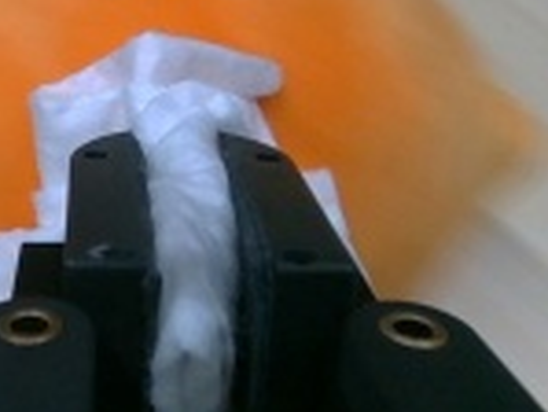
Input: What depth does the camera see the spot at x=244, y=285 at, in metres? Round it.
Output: 0.08
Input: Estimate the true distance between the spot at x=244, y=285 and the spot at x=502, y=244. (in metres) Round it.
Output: 0.15
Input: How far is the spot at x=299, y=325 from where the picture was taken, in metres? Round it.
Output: 0.08
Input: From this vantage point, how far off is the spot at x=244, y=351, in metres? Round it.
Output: 0.08
